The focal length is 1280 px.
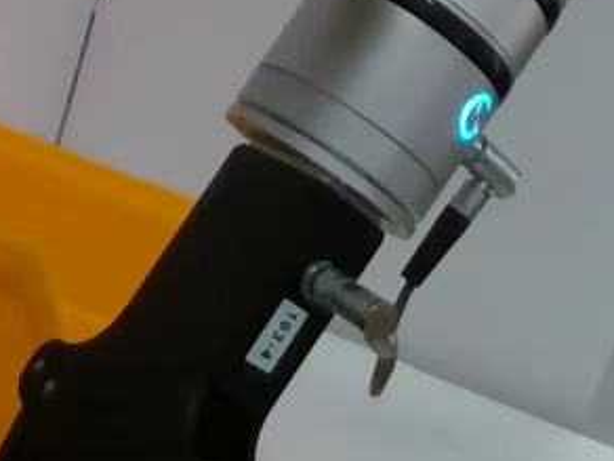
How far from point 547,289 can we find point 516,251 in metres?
0.032

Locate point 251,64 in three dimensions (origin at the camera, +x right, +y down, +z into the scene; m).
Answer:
(-0.037, -0.111, 0.866)

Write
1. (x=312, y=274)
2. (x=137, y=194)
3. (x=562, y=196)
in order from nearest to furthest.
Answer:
(x=312, y=274) → (x=137, y=194) → (x=562, y=196)

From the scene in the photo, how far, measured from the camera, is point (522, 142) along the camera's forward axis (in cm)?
82.3

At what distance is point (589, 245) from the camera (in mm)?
820

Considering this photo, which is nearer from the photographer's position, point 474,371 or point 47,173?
point 47,173

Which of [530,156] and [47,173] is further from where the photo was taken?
[530,156]

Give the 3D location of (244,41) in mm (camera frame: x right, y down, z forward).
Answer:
(-41, -126, 864)

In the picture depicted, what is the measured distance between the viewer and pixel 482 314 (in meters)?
0.842

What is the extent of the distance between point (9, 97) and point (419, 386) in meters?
0.316

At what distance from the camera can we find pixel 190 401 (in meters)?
0.293

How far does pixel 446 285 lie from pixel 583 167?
118mm

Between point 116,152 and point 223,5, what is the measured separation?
12.5 cm

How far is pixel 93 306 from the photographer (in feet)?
1.766

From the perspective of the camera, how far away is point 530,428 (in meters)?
0.786

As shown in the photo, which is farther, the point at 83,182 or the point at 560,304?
the point at 560,304

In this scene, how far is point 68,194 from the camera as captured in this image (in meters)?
0.536

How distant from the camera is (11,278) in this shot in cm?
40.0

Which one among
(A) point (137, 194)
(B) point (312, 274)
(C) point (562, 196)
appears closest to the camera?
(B) point (312, 274)

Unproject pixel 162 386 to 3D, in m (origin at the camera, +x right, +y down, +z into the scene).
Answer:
(-0.033, 0.036, 0.296)

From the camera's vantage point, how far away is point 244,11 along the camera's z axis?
862 mm

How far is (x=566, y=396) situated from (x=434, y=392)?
0.100 meters

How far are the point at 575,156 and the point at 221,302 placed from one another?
1.825ft
